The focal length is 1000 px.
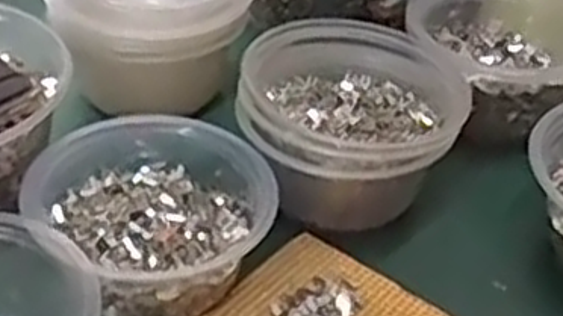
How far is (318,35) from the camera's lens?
553 mm

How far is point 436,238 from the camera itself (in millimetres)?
549

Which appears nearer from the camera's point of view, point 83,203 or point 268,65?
point 83,203

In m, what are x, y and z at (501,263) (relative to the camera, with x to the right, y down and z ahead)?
(0.113, 0.054, 0.515)

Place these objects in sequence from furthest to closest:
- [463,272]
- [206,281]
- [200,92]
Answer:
1. [200,92]
2. [463,272]
3. [206,281]

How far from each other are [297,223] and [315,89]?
7.5 centimetres

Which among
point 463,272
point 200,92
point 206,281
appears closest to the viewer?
point 206,281

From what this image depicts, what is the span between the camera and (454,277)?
0.531m

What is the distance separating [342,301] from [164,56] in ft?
0.615

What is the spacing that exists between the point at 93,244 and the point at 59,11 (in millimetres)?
164

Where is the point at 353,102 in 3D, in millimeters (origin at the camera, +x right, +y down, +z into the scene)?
(39, -31, 549)

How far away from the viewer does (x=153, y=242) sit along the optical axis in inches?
18.00

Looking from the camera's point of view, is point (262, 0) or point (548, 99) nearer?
point (548, 99)

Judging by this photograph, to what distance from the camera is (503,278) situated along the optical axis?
51.3 cm

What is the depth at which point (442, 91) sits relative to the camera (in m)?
0.540

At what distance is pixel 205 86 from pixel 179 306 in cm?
21.0

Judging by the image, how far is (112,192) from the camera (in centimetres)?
49.7

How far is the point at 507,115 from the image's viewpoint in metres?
0.578

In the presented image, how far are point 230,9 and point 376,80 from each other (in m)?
0.099

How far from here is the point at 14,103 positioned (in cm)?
45.3

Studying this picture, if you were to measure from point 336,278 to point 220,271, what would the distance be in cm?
6.6

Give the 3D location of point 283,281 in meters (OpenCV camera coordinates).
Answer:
(0.001, 0.060, 0.489)
